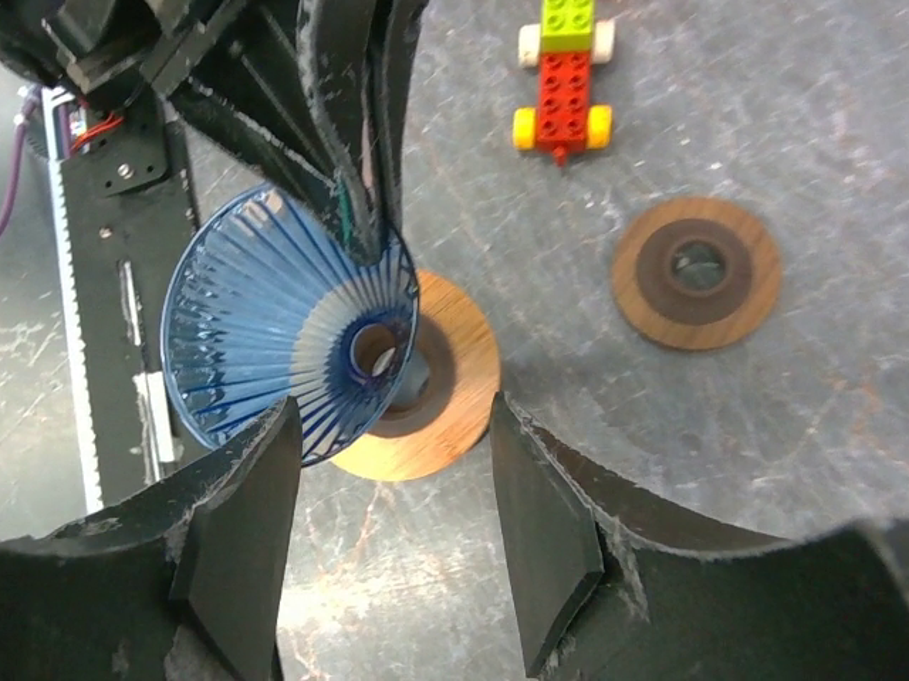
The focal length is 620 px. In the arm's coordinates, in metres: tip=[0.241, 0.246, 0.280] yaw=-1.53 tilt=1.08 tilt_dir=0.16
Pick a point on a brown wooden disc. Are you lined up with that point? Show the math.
Brown wooden disc: at (423, 433)
Where the gripper would land if it went straight down: (461, 431)
Gap right in the picture ≈ -0.017 m
Gap up in the picture ≈ 0.000 m
Picture right, in the arm's axes = (cos(yaw), sin(yaw)) = (cos(-1.53), sin(-1.53)) = (0.041, -0.999)
Picture up, in the arm's axes = (-sin(yaw), cos(yaw)) = (0.999, 0.041)
Move = gap right × picture right + gap up × picture up = -0.017 × (0.041, -0.999) + 0.000 × (0.999, 0.041) = (-0.001, 0.017) m
New position = tip + move = (0.241, 0.246) + (-0.001, 0.017) = (0.240, 0.263) m
Distance to move = √((-0.001)² + 0.017²) = 0.017 m
Lined up (within 0.02 m)? 0.017 < 0.02, so yes
